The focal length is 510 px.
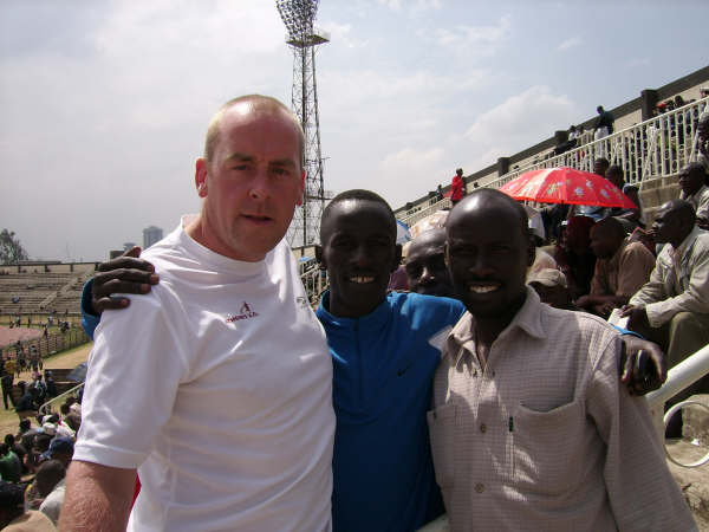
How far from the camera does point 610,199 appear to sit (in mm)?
7047

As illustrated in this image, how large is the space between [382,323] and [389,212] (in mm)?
476

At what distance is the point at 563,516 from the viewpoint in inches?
63.4

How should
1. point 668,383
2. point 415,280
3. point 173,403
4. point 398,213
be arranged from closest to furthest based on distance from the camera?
point 173,403 → point 668,383 → point 415,280 → point 398,213

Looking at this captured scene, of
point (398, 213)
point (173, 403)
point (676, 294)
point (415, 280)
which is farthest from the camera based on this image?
point (398, 213)

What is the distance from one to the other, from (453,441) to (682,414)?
2.59 m

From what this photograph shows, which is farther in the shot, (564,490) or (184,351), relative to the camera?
(564,490)

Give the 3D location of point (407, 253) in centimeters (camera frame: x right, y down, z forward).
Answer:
(39, -9, 379)

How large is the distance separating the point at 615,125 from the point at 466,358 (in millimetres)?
15242

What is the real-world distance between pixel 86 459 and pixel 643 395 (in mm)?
1590

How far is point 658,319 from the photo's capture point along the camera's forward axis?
4098mm

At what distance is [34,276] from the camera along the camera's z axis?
61.2 metres

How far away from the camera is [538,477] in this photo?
5.37ft

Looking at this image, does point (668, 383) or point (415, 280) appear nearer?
point (668, 383)

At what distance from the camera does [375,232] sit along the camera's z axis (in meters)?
2.09

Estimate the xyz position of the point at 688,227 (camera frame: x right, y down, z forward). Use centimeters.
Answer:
(297, -34, 454)

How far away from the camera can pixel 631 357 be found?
1.60 metres

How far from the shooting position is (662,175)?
9250mm

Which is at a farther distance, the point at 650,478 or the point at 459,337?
the point at 459,337

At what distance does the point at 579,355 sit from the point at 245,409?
1.09 meters

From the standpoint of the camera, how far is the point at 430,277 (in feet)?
11.5

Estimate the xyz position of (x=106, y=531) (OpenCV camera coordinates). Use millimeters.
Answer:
(-564, 604, 1161)

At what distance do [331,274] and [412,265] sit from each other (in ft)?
5.30
